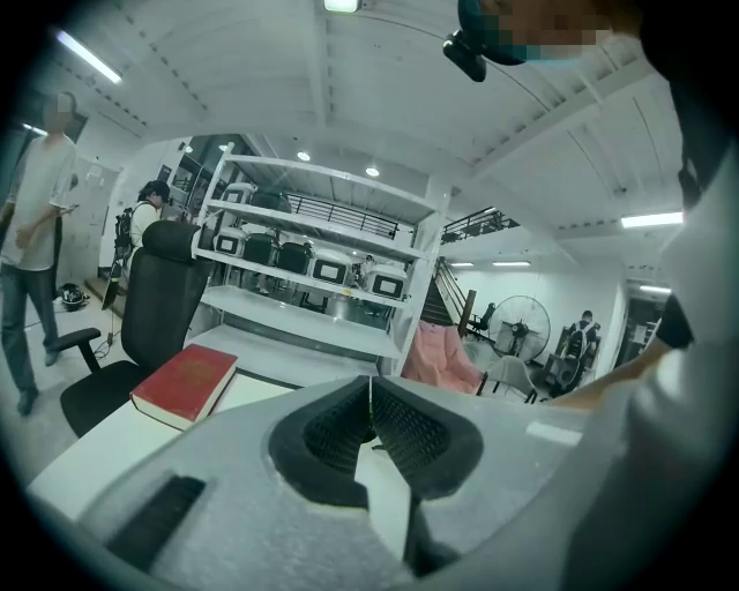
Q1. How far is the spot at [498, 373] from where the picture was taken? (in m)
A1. Approximately 1.4 m.

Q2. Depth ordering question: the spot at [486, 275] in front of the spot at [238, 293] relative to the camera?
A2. No.

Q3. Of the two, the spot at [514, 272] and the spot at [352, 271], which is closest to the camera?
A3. The spot at [352, 271].

